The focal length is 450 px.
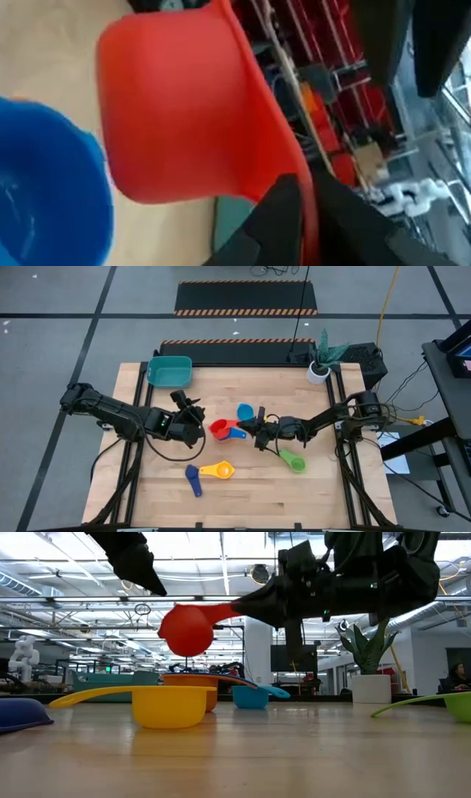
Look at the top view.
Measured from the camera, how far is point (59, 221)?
0.713 feet

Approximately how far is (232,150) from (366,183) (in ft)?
12.545

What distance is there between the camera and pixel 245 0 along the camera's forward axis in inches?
137.59

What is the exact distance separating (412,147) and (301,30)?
1655 mm

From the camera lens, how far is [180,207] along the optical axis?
0.430 m

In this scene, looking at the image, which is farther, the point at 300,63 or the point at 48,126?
the point at 300,63

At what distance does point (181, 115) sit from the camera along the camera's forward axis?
0.393 ft

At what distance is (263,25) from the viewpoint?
3286 mm

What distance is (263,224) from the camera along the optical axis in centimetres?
7.7

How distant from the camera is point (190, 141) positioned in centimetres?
12.2

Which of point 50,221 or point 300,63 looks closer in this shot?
point 50,221

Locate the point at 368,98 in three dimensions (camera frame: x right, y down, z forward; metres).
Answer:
(1.357, -0.355, 4.425)

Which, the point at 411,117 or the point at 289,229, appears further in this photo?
the point at 411,117

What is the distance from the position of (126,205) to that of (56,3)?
6.50 inches

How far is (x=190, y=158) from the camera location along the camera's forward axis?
0.410 ft

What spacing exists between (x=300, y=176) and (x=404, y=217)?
141.75 inches

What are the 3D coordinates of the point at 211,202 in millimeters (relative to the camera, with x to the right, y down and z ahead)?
(-27, 79, 514)

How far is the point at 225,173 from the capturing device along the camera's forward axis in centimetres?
13.0

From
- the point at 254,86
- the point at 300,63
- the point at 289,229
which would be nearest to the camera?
the point at 289,229

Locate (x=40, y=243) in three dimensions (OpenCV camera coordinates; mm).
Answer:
(-91, 52, 214)

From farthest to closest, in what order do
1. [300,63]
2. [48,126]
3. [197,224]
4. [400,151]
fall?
[400,151] → [300,63] → [197,224] → [48,126]

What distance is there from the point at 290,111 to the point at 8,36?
3.425m

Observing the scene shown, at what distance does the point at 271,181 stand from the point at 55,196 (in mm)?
142
